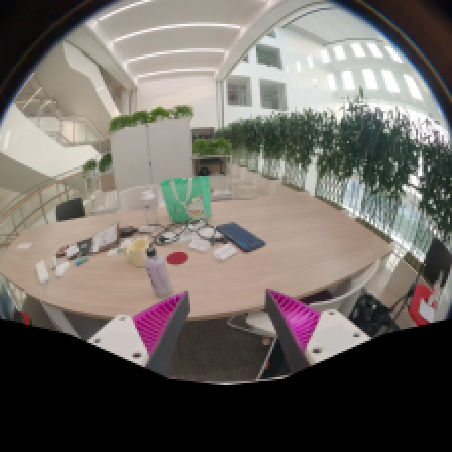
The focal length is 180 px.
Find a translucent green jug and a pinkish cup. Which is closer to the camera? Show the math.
Translucent green jug: pixel (186, 198), depth ≈ 97.5 cm
Pinkish cup: pixel (158, 277), depth ≈ 47.7 cm
Comparison: 47.7 < 97.5
Closer: pinkish cup
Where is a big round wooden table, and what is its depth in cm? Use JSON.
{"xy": [283, 227], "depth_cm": 97.6}
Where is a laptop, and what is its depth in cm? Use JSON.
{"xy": [89, 245], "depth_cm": 76.9}
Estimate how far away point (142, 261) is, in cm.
64.9
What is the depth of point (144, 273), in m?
0.626
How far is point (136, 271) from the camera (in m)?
0.630
